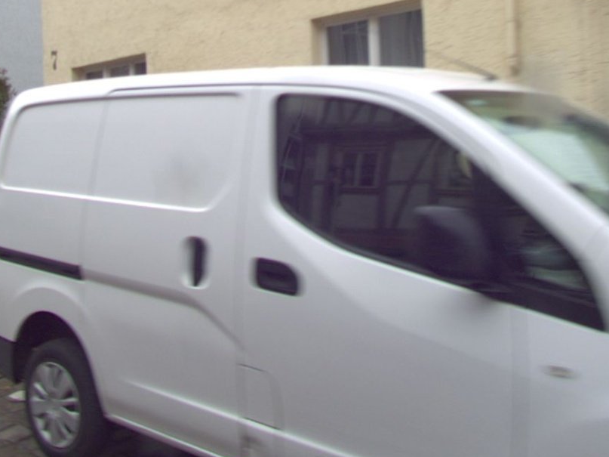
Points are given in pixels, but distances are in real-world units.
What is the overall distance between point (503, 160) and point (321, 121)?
2.35 feet

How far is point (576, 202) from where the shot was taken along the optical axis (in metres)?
2.09

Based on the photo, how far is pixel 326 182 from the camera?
2.58 meters

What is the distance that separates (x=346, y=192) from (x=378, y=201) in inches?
5.7

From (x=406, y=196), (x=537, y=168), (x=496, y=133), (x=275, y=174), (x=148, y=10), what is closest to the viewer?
(x=537, y=168)

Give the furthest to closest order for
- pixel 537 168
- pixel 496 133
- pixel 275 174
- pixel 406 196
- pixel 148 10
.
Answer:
pixel 148 10, pixel 406 196, pixel 275 174, pixel 496 133, pixel 537 168

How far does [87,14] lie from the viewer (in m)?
10.4

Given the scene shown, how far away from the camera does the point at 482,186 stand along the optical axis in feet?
7.47

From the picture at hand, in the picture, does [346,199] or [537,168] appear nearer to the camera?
[537,168]

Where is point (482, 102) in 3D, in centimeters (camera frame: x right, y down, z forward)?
(54, -37, 228)

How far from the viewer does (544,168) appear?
2.17 metres

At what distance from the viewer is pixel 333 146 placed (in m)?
2.46

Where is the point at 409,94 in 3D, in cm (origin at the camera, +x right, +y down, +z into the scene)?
(34, -43, 245)

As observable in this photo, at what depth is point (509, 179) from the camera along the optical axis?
223cm

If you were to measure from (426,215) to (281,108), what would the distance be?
114 cm

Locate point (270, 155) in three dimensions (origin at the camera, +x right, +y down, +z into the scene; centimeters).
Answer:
(-12, -26, 274)

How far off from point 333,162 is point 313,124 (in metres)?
0.17

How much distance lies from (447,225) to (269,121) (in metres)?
1.36

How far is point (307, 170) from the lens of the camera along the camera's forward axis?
2.83 m

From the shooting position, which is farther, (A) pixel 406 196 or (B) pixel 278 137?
(A) pixel 406 196

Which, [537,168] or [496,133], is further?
[496,133]

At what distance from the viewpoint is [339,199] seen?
306 centimetres

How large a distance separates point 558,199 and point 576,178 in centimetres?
8
